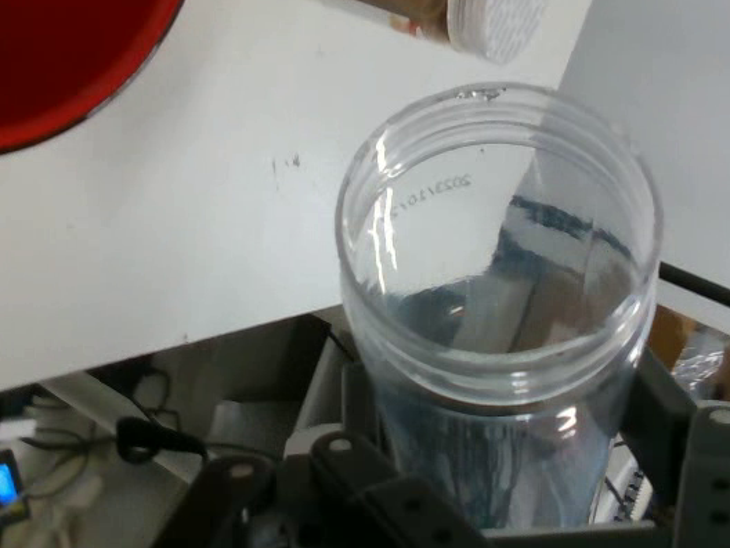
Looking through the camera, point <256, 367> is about 158.4 centimeters away.
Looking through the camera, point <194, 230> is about 42.2 centimeters away.
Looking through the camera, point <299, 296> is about 53.9 centimeters away.
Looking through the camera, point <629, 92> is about 103.5 centimeters away.
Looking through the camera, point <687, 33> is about 97.6 centimeters away.
